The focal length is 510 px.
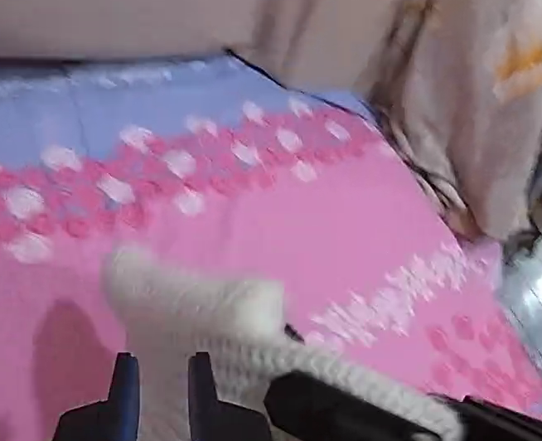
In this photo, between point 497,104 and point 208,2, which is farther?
point 497,104

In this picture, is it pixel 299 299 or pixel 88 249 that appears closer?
pixel 88 249

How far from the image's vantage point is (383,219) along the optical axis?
0.686 m

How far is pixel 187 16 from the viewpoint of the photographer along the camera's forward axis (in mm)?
585

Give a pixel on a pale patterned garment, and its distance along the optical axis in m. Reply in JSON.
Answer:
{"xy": [497, 70], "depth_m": 0.681}

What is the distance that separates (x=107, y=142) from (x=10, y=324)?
9.82 inches

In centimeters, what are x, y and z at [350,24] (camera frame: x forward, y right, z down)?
(69.1, 12.3, -27.8)

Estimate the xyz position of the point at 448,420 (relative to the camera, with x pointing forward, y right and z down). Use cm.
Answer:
(13.9, 5.6, 5.8)

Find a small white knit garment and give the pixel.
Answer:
[191,302]

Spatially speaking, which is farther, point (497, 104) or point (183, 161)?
point (497, 104)

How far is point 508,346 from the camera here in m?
0.656

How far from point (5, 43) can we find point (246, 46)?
33.0 cm

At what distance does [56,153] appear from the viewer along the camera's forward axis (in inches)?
20.05

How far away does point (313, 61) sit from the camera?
0.719 m

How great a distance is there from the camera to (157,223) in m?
0.514

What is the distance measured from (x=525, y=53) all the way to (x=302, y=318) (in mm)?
502

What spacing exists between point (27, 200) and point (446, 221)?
23.62 inches

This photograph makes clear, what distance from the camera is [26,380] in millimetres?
354

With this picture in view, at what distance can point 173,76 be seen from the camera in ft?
2.181
